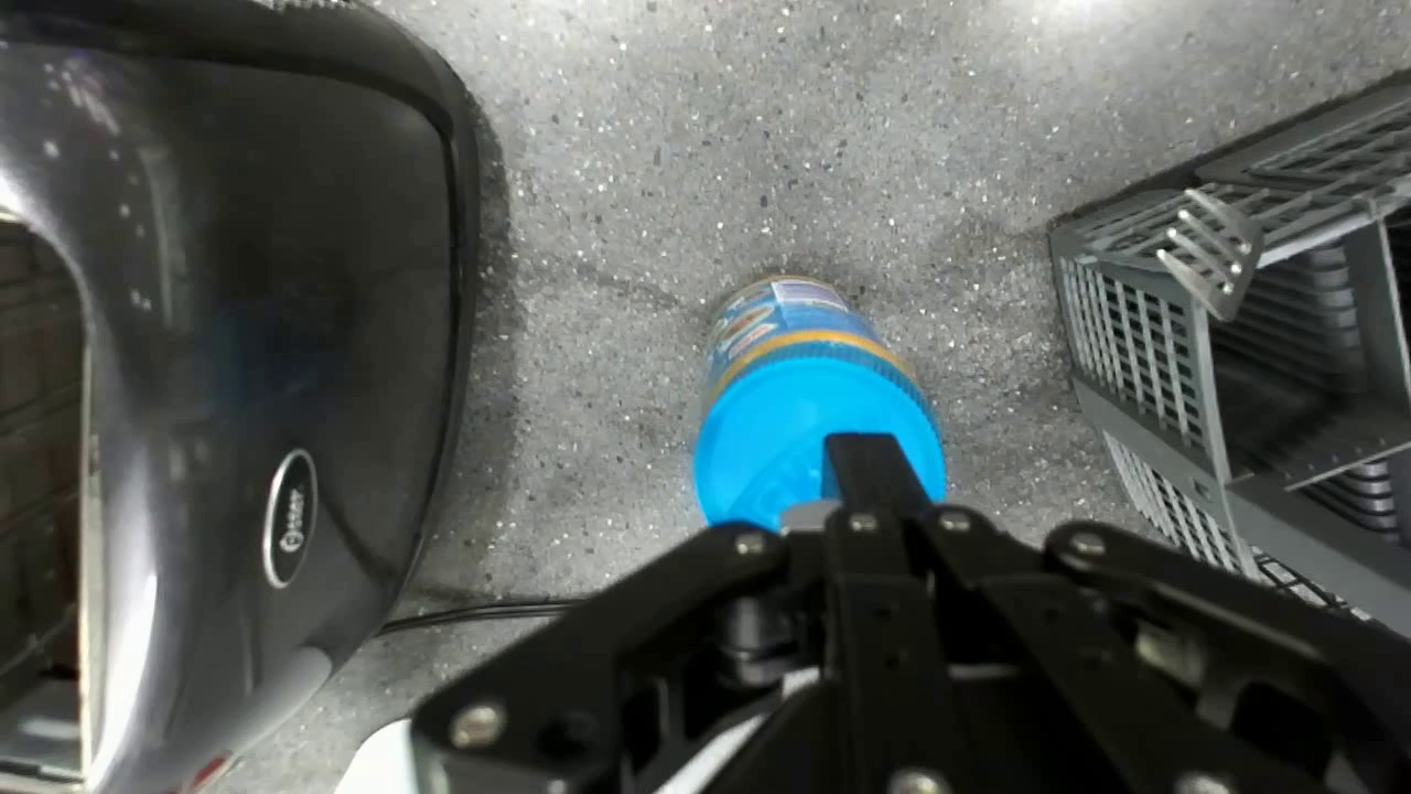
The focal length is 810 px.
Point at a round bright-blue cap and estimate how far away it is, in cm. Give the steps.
Location: (806, 398)
Edge pixels: (695, 459), (930, 417)
Apparent size = √((930 − 695)² + (459 − 417)²) = 239 px
Actual size ≈ 6.7 cm
Depth = focal length × actual size ÷ apparent size = 810 × 6.7 ÷ 239 = 22.7 cm
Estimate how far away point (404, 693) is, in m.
0.408
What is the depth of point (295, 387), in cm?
21.7
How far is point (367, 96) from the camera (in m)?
0.238
